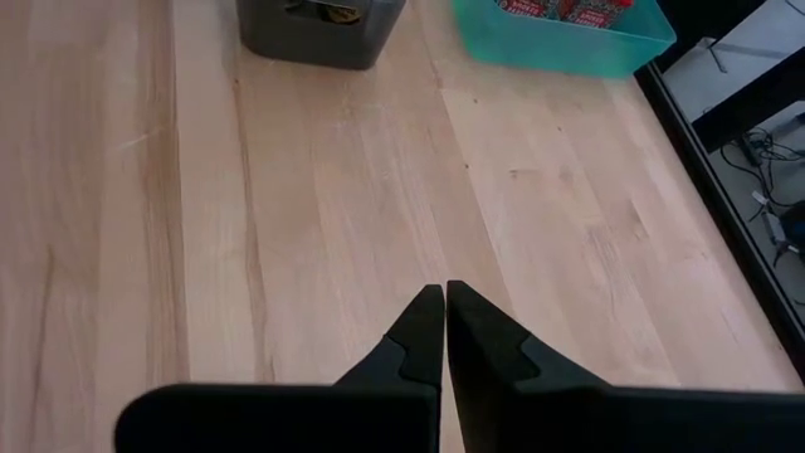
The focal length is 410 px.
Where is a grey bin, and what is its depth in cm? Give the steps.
Position in the image: (286, 33)
Edge pixels: (240, 34), (389, 34)
Size in pixels = 389 − 240 = 149 px
Actual size ≈ 12.5 cm
Depth = focal length × actual size ÷ size in pixels = 410 × 12.5 ÷ 149 = 34.4 cm
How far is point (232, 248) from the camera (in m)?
0.281
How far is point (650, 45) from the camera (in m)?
0.466
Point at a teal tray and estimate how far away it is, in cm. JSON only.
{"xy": [510, 39], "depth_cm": 42.5}
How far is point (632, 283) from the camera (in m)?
0.385
